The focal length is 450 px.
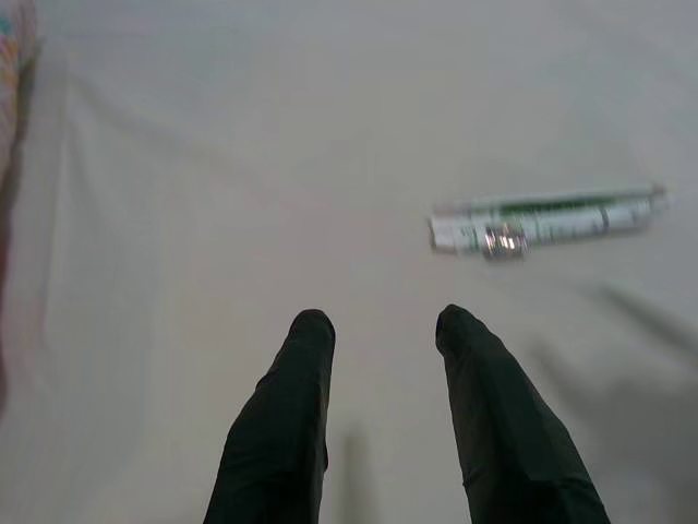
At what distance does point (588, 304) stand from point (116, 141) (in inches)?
15.70

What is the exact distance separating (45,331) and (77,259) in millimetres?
58

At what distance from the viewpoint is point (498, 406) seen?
2.73 inches

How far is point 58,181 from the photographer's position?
1.244 feet

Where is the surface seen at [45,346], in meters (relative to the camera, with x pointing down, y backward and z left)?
(0.056, -0.280, 0.194)

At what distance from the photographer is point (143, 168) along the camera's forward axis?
370mm

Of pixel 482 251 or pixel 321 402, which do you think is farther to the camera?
pixel 482 251

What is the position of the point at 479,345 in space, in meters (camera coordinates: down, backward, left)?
(0.016, -0.082, -0.024)

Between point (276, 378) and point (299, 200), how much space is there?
25.3 centimetres

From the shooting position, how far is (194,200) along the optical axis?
33.7 cm

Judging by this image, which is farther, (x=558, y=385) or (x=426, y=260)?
(x=426, y=260)

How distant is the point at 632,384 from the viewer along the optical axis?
8.22 inches

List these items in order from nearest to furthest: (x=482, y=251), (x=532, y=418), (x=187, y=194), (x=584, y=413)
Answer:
(x=532, y=418) → (x=584, y=413) → (x=482, y=251) → (x=187, y=194)

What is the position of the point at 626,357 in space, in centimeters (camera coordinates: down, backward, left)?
(4.8, -21.6, -13.5)

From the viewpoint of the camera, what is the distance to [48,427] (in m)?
0.247

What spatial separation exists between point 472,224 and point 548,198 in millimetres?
51

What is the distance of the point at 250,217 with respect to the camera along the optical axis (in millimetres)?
316

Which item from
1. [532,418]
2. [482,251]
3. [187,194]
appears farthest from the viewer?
[187,194]

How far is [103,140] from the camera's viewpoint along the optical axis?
1.327 feet

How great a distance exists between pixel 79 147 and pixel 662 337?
46.6cm

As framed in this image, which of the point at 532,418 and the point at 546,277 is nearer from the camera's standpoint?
the point at 532,418

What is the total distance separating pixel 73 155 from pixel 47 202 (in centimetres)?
5.7

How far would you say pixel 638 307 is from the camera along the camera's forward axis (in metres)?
0.229
